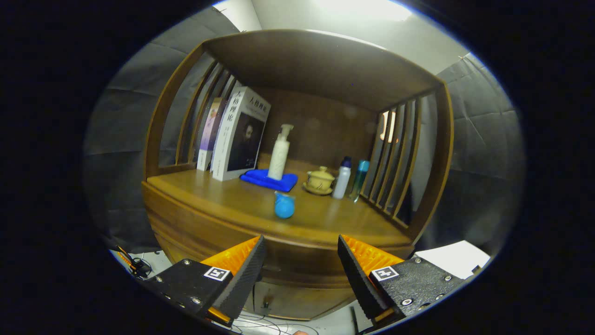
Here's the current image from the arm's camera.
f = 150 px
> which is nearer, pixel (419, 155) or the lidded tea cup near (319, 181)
The lidded tea cup near (319, 181).
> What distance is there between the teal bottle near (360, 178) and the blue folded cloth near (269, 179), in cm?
26.3 centimeters.
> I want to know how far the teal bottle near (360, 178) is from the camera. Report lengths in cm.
43.4 centimeters.
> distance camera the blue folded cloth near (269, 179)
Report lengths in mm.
384 millimeters.
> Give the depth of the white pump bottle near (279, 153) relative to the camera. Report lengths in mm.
415 millimeters.
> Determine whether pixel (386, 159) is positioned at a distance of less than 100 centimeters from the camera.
Yep.
